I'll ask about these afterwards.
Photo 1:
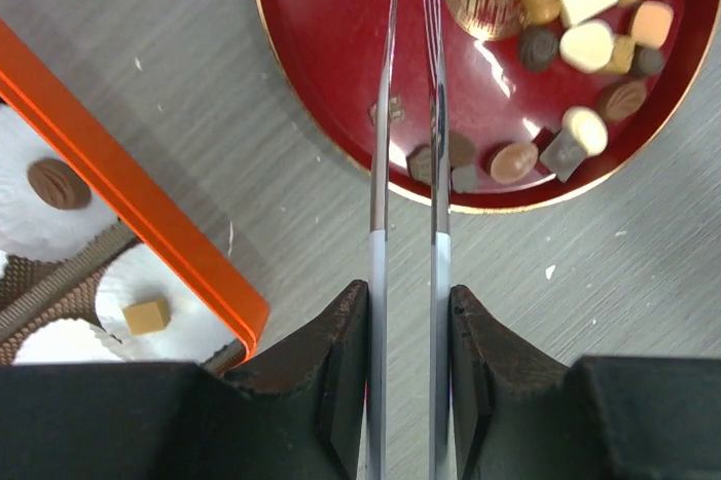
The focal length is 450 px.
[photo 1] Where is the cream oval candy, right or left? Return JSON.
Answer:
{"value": "right"}
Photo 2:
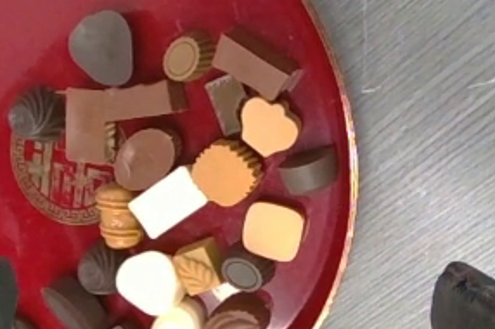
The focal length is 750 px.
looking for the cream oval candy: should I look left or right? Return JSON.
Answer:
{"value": "left"}
